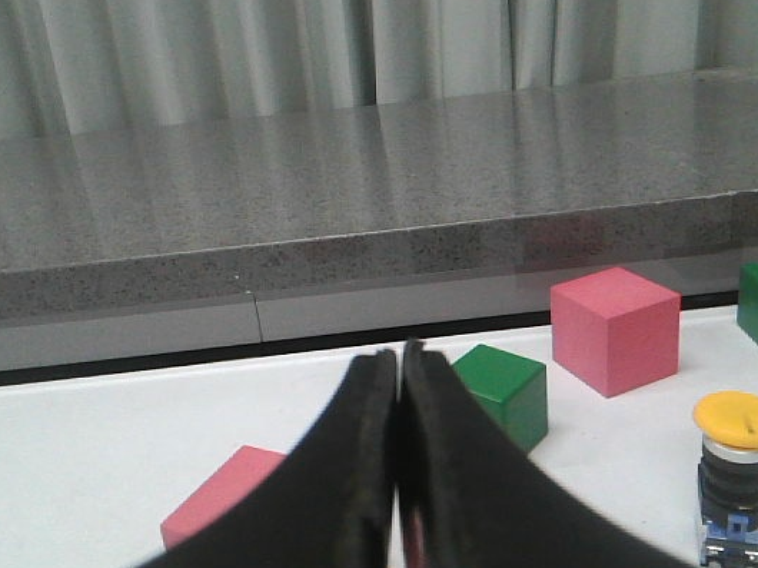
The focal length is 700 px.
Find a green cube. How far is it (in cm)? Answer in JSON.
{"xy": [505, 382], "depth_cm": 40.4}
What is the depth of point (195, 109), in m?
1.097
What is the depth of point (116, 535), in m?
0.389
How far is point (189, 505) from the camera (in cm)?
31.7
